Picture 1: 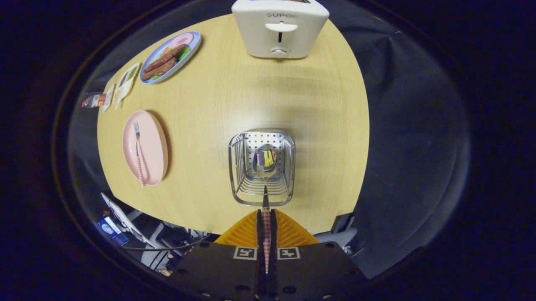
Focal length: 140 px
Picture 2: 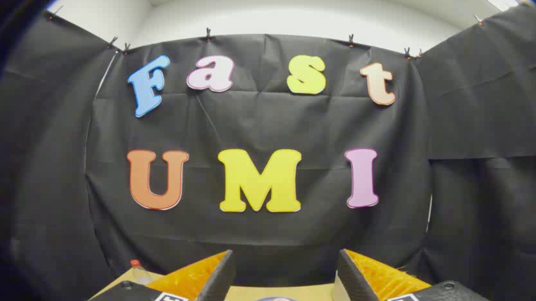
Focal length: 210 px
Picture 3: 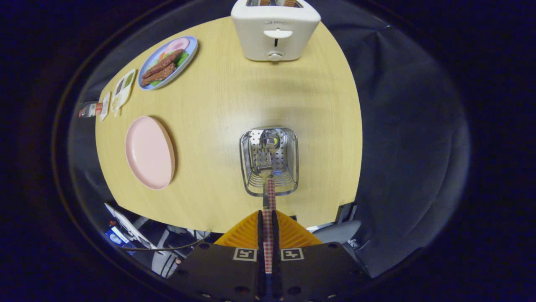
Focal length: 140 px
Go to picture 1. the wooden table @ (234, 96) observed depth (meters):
0.225
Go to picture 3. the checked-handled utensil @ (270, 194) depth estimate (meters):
0.162
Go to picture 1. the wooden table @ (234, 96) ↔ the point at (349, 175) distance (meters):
0.301
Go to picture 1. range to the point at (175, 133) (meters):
0.233
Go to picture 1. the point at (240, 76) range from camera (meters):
0.216
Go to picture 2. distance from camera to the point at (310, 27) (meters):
1.027
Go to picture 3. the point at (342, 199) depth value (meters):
0.306
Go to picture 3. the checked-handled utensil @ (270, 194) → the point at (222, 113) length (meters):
0.201
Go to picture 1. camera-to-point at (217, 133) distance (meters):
0.238
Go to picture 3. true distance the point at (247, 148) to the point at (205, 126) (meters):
0.109
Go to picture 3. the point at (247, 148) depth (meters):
0.246
